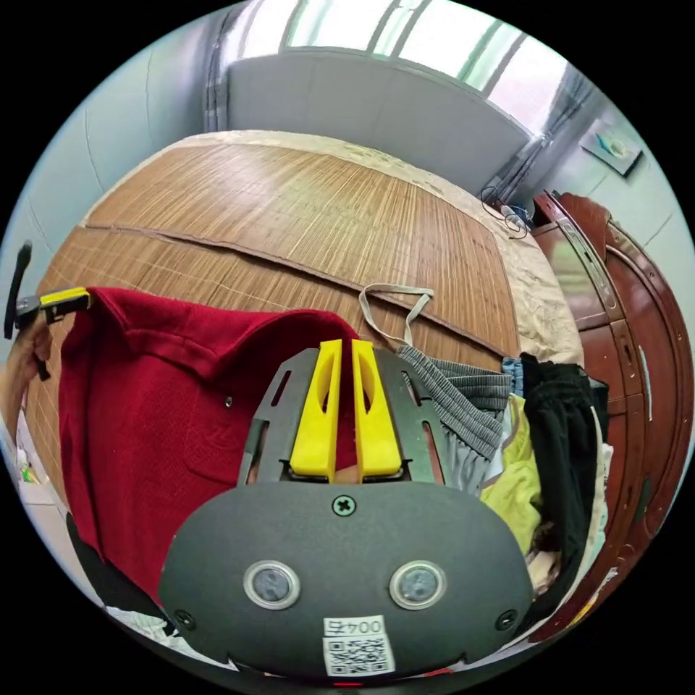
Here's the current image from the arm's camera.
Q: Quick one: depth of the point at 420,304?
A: Around 38.1 centimeters.
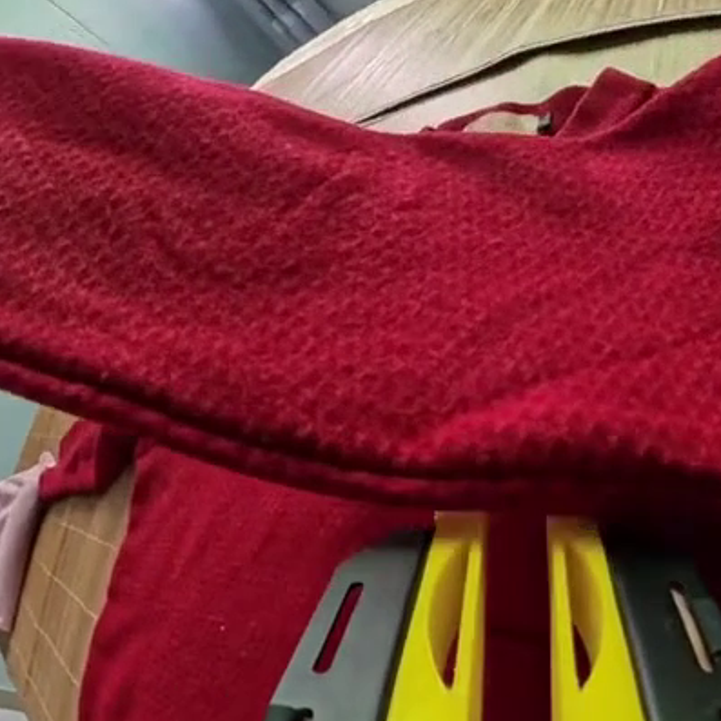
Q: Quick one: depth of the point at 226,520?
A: Around 33.2 centimeters.
